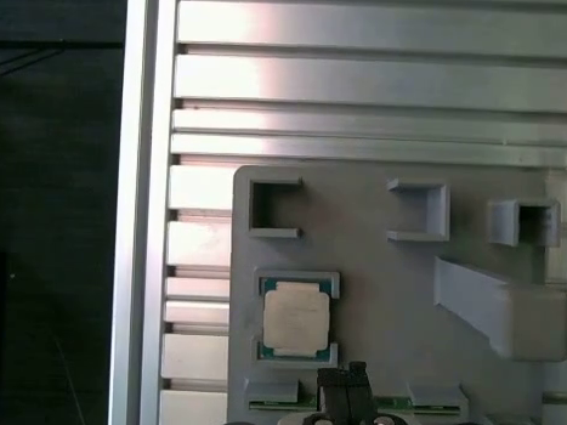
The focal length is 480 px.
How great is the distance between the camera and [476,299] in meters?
0.25

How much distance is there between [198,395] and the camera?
13.69 inches

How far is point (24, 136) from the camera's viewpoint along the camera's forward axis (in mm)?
1257

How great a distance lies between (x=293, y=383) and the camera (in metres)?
0.33

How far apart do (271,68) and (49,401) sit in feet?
3.98

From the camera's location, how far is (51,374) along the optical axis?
1.25 meters

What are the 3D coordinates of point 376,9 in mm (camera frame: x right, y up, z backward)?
(67, 147, -339)

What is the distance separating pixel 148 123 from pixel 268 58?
99 millimetres

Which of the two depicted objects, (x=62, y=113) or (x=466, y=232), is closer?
(x=466, y=232)

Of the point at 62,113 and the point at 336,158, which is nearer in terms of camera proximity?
the point at 336,158

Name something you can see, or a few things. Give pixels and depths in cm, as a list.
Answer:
- cpu [296,319]: 32.1 cm

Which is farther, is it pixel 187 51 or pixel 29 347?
pixel 29 347

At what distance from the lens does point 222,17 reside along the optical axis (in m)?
0.35

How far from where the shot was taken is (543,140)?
0.33m

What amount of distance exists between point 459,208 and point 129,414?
27.5 cm

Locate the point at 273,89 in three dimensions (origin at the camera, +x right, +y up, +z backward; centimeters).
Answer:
(-0.7, 8.8, -34.4)

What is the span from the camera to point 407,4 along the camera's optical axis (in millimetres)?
337

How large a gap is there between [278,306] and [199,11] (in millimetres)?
217
